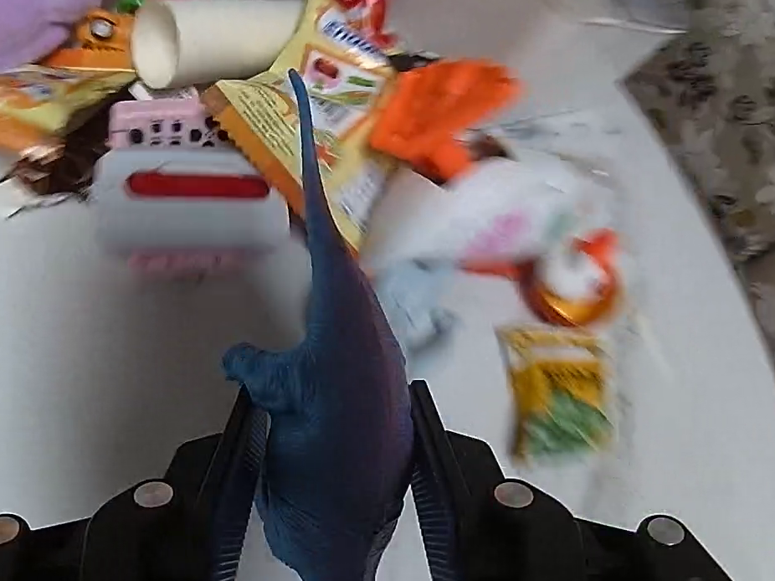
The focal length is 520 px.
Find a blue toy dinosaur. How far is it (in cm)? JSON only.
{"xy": [334, 398], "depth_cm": 9.1}
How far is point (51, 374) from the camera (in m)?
0.161
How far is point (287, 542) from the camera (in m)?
0.095
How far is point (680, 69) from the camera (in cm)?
100.2
